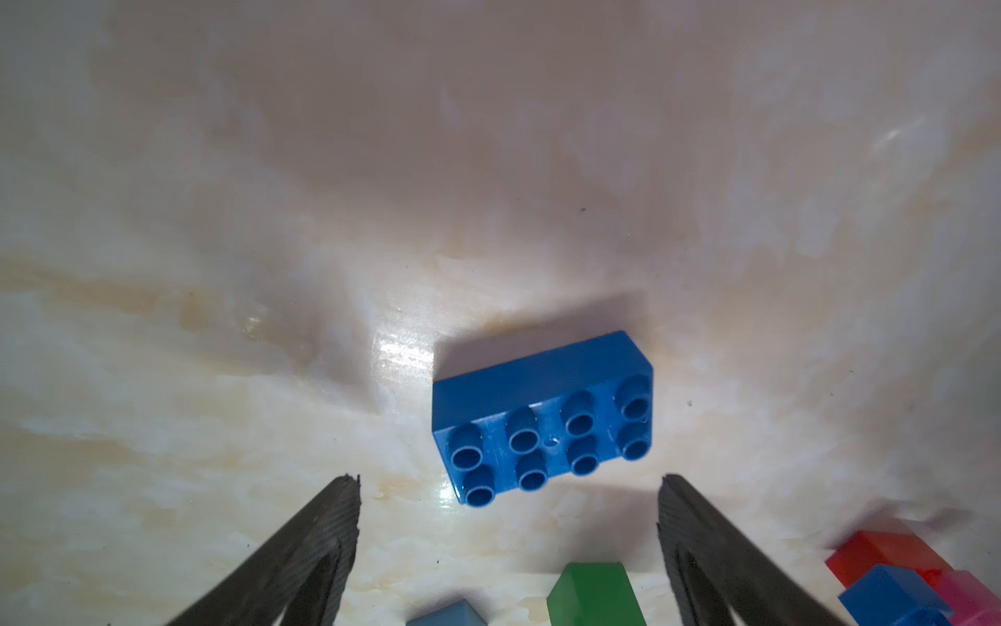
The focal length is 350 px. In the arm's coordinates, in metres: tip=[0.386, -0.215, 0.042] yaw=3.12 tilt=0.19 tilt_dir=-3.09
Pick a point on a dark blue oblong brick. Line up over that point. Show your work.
Dark blue oblong brick: pixel (542, 418)
Going straight down, the gripper lands at: (497, 473)
Offset right in the picture ~ 0.014 m
Offset up in the picture ~ 0.016 m
Picture right, in the arm's axes = (cos(yaw), sin(yaw)) = (cos(3.12), sin(3.12)) = (-1.000, 0.022)
Picture up, in the arm's axes = (-sin(yaw), cos(yaw)) = (-0.022, -1.000)
Move = offset right * picture right + offset up * picture up = 0.014 * (-1.000, 0.022) + 0.016 * (-0.022, -1.000) = (-0.014, -0.016) m
New position = tip + move = (0.386, -0.215) + (-0.014, -0.016) = (0.372, -0.231) m
Distance to move = sqrt((-0.014)**2 + (-0.016)**2) = 0.021 m
Lined up before the move (within 0.02 m)? 0.021 >= 0.02, so no
